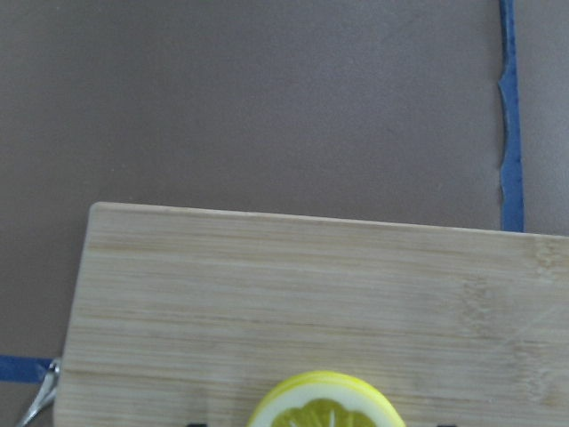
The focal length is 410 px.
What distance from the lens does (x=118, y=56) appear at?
0.655ft

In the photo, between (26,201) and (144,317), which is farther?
(26,201)

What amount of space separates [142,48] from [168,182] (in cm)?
7.0

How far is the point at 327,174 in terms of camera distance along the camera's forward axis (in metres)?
0.189

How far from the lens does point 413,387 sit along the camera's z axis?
0.155 meters

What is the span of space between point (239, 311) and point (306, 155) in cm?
7.7

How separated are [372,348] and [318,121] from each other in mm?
103

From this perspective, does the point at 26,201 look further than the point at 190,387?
Yes

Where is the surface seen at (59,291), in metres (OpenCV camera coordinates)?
(-0.097, 0.034, 0.177)

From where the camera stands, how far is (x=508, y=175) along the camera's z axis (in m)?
0.189

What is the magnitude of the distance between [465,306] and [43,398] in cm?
17.4

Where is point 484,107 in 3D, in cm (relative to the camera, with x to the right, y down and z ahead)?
(9.5, -5.0, 19.6)

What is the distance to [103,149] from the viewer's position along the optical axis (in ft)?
0.623

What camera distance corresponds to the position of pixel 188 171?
0.618 feet

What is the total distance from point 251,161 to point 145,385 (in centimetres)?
10.2

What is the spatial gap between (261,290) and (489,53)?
159 mm

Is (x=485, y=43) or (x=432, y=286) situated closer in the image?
(x=432, y=286)

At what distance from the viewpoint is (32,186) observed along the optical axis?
0.611 ft

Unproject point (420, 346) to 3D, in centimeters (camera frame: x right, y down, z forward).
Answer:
(5.2, 5.2, 15.8)

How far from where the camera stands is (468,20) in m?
0.205

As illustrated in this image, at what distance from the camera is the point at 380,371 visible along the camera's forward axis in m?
0.156
